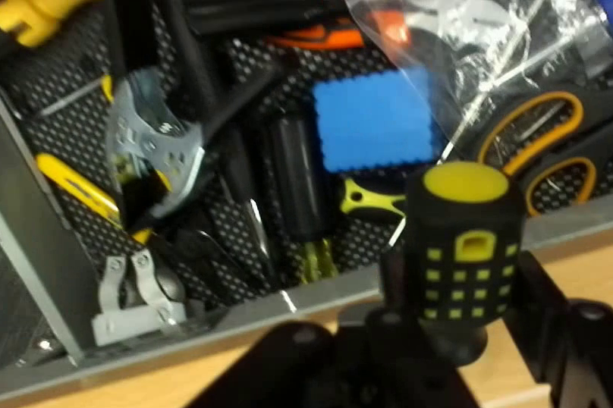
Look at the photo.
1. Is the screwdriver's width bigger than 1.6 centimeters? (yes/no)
yes
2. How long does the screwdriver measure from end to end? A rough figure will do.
5 centimeters
